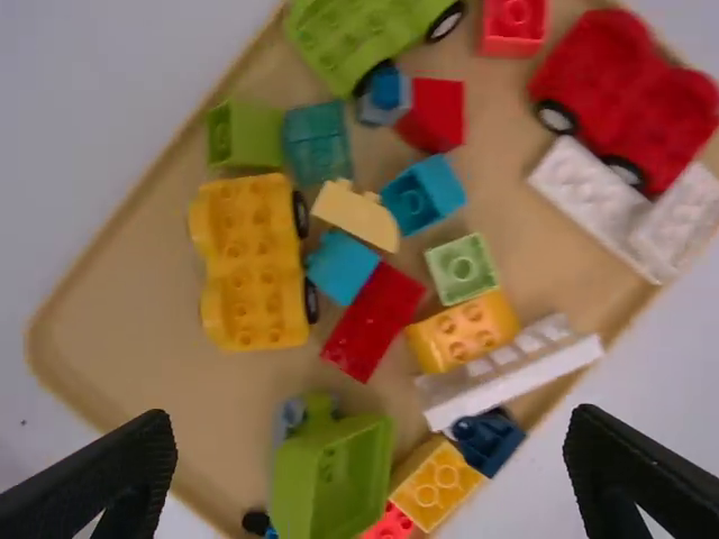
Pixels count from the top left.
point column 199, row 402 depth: 272 mm
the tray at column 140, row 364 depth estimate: 271 mm
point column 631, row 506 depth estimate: 80 mm
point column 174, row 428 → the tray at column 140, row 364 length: 45 mm
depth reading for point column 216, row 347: 271 mm
